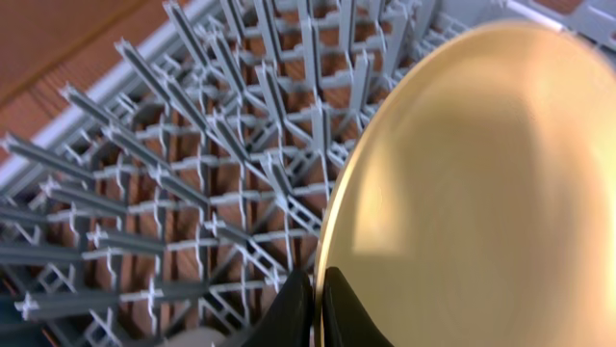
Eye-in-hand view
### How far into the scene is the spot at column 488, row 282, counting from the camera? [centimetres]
14.7 cm

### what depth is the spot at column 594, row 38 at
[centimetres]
25.9 cm

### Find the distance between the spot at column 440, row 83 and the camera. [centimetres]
12.6 cm

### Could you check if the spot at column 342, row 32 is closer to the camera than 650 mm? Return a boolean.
true

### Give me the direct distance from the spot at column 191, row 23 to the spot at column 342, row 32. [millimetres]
170 mm

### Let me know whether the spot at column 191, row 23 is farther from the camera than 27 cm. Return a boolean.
true

